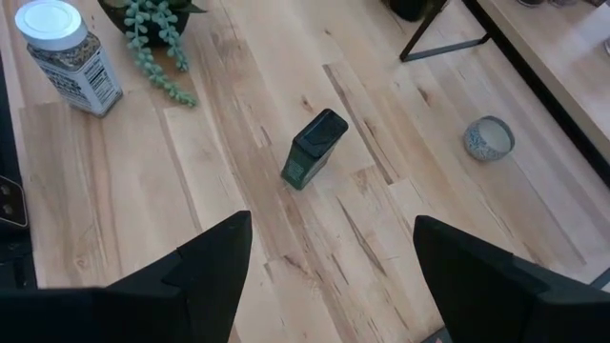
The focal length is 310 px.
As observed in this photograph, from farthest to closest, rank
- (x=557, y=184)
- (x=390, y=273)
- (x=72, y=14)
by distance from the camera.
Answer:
(x=557, y=184), (x=390, y=273), (x=72, y=14)

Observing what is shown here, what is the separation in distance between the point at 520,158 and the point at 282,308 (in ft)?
1.334

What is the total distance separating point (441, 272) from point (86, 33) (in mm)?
325

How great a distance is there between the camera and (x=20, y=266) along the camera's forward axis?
266 mm

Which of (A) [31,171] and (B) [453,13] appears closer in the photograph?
(A) [31,171]

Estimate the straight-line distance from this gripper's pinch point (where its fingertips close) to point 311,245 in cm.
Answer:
23.0

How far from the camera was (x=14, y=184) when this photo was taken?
273mm

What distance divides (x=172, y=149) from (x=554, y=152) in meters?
0.554

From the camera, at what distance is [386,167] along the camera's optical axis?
0.395m

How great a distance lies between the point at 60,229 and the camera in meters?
0.284

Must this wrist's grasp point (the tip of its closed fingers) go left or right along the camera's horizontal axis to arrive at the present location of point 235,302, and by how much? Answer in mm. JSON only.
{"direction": "left", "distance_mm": 31}

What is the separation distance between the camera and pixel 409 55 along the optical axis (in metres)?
0.487

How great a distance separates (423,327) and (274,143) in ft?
0.856

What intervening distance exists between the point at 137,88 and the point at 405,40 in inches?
16.00

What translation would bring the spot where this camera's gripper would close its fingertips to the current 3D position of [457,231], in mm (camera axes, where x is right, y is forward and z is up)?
(34, -18, 2)

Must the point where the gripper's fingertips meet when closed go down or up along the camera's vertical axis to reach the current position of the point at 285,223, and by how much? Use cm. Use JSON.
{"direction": "down", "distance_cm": 3.5}

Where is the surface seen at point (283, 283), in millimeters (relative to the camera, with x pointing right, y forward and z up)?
(-23, 310, -110)

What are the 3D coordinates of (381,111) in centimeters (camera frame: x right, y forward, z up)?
(10.5, 43.1, 8.6)

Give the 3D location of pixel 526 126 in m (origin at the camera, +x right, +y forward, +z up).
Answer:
(0.352, 0.489, 0.076)

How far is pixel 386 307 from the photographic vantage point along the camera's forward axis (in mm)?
323

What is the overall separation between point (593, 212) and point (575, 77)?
0.246m

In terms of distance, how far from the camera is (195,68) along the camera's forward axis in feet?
1.282

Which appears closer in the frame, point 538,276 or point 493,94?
point 538,276

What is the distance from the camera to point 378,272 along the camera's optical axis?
337mm

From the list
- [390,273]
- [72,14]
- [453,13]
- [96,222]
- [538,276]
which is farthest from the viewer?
[453,13]

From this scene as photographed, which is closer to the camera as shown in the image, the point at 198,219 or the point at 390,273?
the point at 198,219

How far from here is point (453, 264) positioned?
0.084 meters
